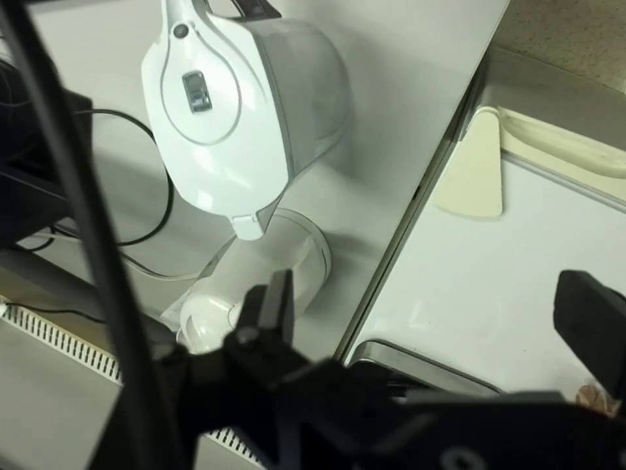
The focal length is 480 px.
farther from camera: the surface at (x=109, y=25) or the surface at (x=29, y=314)? Format: JSON
Answer: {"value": "surface at (x=29, y=314)"}
How far from the camera would you say the surface at (x=546, y=335) is in centimetres? Format: JSON
Answer: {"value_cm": 55.1}
I need to know which is nearer the camera, the surface at (x=116, y=65) or the surface at (x=58, y=193). Format: JSON
Answer: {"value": "surface at (x=58, y=193)"}
Could you estimate how far the surface at (x=585, y=228) is from the camera in centimetres? Format: JSON
Answer: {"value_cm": 48.9}
What distance separates the surface at (x=176, y=407) from the camera in centimetres? Format: JSON
Answer: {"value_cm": 9.1}
